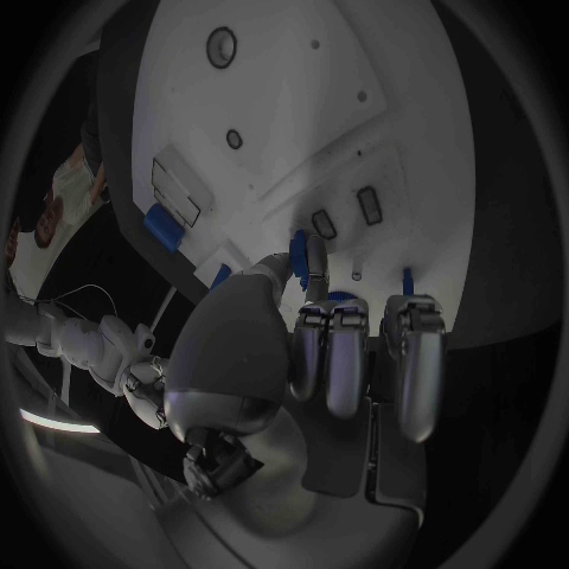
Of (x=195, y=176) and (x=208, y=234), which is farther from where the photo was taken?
(x=208, y=234)

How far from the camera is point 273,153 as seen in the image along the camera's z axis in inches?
3.73

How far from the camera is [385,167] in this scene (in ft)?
0.247

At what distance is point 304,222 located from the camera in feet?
0.425

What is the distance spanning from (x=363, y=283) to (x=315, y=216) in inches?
3.42

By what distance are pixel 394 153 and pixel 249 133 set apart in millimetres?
90

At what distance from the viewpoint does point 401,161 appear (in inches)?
2.92

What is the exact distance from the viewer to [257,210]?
0.148 metres

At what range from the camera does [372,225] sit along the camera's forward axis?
106 mm

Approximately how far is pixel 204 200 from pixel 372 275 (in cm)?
18.1

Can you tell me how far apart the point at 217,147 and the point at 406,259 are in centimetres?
17.4

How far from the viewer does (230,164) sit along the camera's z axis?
110mm

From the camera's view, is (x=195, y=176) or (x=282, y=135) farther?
(x=195, y=176)

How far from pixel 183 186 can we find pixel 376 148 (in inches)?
6.49

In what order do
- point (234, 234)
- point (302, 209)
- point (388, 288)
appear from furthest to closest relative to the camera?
point (234, 234) → point (388, 288) → point (302, 209)

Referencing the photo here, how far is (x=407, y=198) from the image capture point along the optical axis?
81 millimetres

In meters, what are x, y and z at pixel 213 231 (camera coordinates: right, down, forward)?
(-0.097, -0.056, 0.198)

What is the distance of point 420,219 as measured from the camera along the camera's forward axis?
9.2 cm

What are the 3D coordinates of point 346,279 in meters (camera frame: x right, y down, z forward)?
(0.065, -0.005, 0.172)

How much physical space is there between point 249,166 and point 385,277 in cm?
14.8

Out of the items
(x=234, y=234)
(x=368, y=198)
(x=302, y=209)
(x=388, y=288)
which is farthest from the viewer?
(x=234, y=234)

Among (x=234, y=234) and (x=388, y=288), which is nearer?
(x=388, y=288)

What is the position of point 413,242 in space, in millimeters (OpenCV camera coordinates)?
(102, -28, 107)
